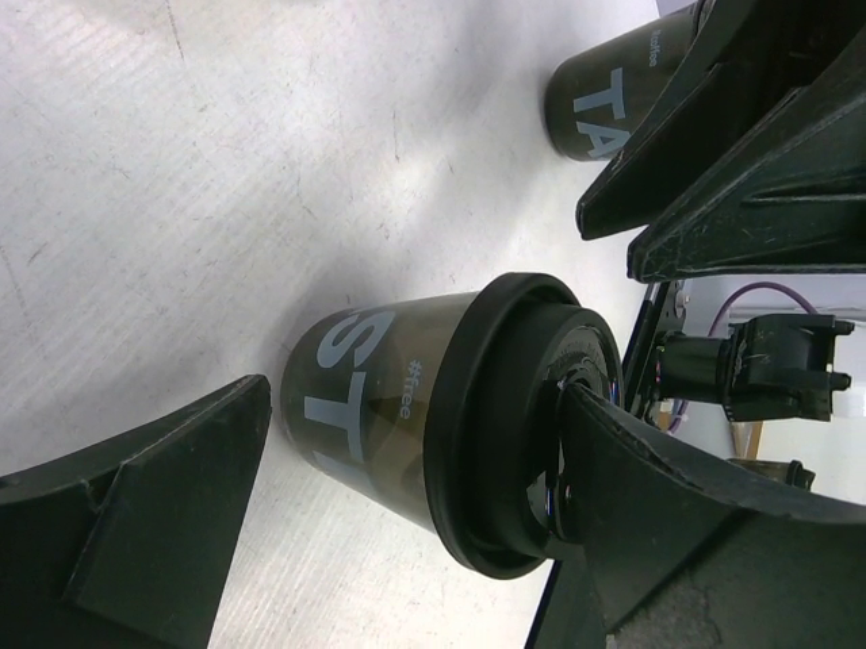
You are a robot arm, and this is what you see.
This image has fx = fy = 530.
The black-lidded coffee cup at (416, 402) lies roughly eleven millimetres from the fingertips.
